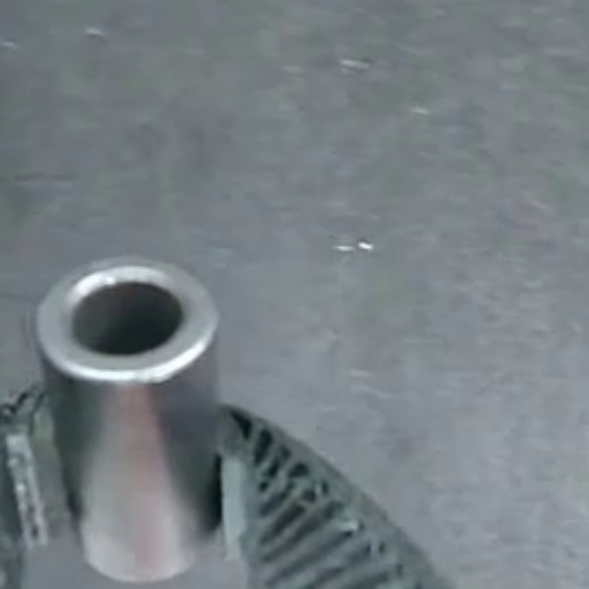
Input: Would you mind estimating how wide the sleeve is (cm)?
Output: 1.8 centimetres
